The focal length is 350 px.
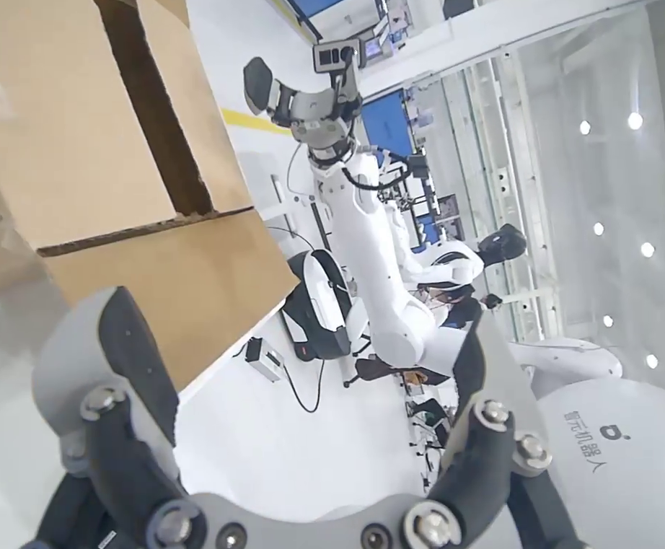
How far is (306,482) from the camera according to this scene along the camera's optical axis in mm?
2037

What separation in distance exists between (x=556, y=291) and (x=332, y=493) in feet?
21.828

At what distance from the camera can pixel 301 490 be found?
6.410ft

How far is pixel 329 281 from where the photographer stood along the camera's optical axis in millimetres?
2276

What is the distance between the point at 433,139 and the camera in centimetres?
678.1

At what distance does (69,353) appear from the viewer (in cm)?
7.5

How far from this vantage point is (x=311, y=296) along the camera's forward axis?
2046 mm

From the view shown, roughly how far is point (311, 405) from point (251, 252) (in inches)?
83.83

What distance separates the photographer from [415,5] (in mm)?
5662

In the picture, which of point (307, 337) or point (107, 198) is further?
point (307, 337)

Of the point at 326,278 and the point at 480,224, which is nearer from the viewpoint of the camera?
the point at 326,278

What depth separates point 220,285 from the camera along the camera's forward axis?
33.0 centimetres

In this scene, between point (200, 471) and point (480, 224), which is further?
point (480, 224)

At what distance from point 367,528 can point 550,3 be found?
633.3 centimetres

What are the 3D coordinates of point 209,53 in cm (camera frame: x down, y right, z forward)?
(-143.8, -79.7, 222.1)

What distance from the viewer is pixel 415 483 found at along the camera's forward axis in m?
4.530

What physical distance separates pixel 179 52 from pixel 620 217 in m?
7.627

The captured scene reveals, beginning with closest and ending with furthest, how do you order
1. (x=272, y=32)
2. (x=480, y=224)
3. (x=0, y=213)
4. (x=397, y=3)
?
(x=0, y=213), (x=272, y=32), (x=397, y=3), (x=480, y=224)

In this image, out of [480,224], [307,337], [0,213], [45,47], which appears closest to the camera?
[0,213]

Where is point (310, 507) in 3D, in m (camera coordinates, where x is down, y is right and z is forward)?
(1.432, -0.130, 1.998)

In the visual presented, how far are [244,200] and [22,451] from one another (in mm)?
353

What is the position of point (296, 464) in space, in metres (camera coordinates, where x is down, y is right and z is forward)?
(1.138, -0.212, 1.965)

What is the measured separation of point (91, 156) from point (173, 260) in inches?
3.83
